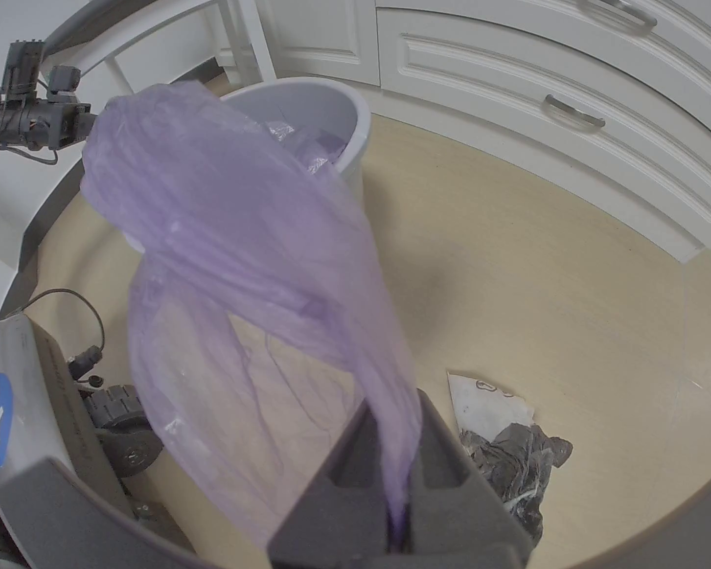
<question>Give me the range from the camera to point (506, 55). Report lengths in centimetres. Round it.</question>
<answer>26</answer>
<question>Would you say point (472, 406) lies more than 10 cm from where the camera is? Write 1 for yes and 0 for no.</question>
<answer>1</answer>
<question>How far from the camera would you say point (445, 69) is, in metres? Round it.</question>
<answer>0.35</answer>
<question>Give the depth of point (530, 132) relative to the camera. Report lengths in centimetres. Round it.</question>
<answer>34</answer>
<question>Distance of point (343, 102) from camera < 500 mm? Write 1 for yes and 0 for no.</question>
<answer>1</answer>
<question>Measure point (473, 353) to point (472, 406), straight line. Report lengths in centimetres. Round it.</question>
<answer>8</answer>
